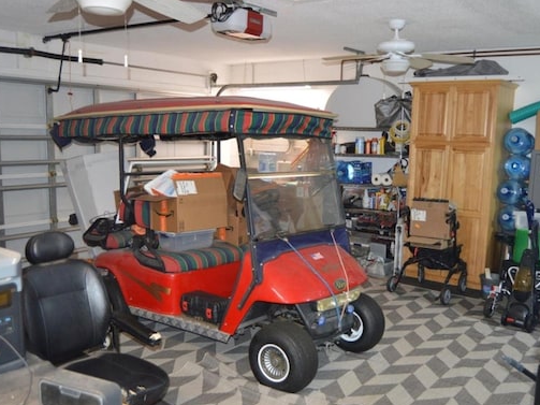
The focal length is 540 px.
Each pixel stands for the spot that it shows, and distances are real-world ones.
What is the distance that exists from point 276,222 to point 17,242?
4.08 meters

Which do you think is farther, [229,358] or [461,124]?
[461,124]

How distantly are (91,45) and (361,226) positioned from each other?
4.31 m

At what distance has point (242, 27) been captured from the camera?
4.34m

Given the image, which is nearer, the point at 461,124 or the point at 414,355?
the point at 414,355

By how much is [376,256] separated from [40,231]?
4333 mm

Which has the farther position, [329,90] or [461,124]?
[329,90]

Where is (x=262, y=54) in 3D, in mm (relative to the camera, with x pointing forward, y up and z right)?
(7778, 2133, -105)

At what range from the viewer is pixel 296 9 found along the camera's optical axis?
4.69m

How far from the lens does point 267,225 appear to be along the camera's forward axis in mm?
4093

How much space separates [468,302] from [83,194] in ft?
14.8

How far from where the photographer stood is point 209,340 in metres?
4.87

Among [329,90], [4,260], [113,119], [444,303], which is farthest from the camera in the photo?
[329,90]

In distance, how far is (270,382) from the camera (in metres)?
3.86

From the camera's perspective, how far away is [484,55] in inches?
261

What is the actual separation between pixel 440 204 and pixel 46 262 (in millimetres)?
4338

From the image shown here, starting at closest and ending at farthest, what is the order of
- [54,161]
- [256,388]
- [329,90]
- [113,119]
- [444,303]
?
[256,388], [113,119], [444,303], [54,161], [329,90]

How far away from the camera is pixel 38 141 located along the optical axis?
22.9ft

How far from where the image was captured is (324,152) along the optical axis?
456cm

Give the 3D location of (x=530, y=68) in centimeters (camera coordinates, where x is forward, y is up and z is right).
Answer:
(639, 163, 316)

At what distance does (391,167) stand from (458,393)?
427cm

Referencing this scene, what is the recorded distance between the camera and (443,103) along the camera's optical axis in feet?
20.9

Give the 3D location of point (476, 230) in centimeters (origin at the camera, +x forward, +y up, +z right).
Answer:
(627, -33, 245)
